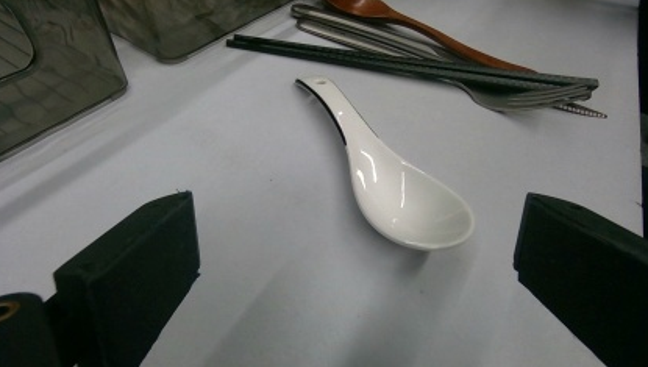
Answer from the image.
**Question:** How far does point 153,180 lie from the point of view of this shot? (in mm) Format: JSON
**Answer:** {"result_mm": 152}

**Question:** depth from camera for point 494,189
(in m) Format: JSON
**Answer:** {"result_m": 0.173}

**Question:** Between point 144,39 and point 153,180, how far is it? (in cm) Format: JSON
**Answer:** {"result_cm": 9.9}

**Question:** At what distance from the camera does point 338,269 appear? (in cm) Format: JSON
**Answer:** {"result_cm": 13.7}

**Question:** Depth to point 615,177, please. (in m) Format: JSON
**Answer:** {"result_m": 0.189}

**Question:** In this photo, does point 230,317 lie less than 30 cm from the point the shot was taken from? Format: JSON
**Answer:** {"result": true}

